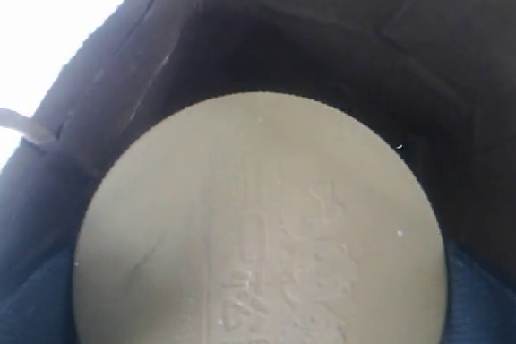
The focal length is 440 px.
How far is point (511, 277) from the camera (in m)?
0.093
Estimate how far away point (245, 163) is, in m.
0.114
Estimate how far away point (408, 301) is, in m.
0.108
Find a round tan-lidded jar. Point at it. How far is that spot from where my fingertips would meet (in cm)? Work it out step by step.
Where the fingertips would meet: pixel (262, 271), depth ≈ 12.0 cm
Round tan-lidded jar: pixel (257, 245), depth ≈ 11.0 cm
Forward = object depth - fingertip depth = 11.0 - 12.0 = -1.0 cm
Right of the fingertips ≈ -0.1 cm
Down from the fingertips ≈ -0.9 cm
Distance = √(forward² + right² + down²) = √((-1.0)² + (-0.1)² + (-0.9)²) = 1.3 cm
